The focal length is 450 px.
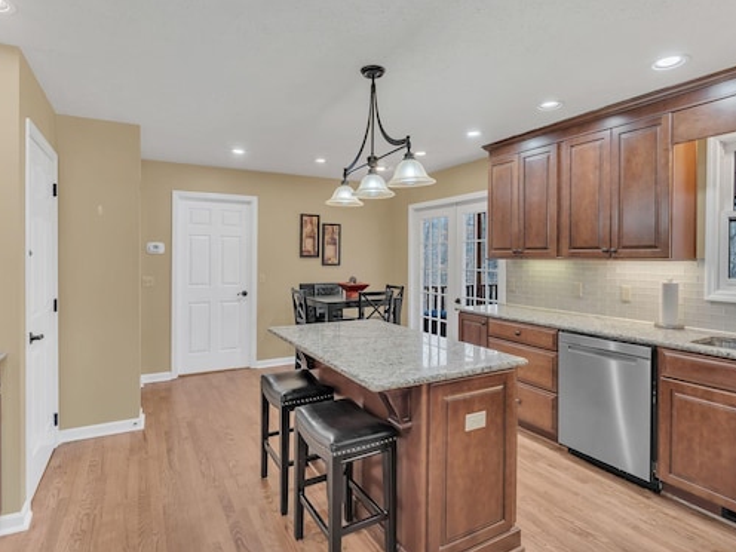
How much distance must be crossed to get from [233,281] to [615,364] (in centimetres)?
427

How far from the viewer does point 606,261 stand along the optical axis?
11.5ft

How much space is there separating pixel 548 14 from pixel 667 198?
1.58 m

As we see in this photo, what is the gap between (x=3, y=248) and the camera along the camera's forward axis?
2.30 m

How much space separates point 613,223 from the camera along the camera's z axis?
3133mm

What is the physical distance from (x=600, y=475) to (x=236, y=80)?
338 cm

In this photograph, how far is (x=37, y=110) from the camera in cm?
274

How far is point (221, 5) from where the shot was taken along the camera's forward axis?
1.91m

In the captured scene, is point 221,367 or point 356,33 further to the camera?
point 221,367

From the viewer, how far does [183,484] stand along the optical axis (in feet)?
9.34

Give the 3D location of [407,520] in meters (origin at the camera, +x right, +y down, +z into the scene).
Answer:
(0.18, 1.07, 1.99)

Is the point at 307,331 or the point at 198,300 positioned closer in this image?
the point at 307,331

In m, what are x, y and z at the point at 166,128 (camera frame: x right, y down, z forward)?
(-1.67, -1.23, 3.75)

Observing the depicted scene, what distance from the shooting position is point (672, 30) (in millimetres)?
2031

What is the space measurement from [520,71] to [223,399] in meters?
3.85

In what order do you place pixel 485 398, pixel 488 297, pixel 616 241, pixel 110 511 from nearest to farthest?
pixel 485 398, pixel 110 511, pixel 616 241, pixel 488 297

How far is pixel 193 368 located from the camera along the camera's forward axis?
212 inches

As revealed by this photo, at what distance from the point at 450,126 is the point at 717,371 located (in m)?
2.44

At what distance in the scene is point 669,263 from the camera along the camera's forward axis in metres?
3.09

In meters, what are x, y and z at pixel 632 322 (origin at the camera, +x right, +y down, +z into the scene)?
(1.93, 0.34, 3.22)

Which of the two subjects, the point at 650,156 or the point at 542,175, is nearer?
the point at 650,156

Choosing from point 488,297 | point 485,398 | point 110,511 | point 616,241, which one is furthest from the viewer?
point 488,297

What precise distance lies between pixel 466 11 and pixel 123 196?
287 centimetres
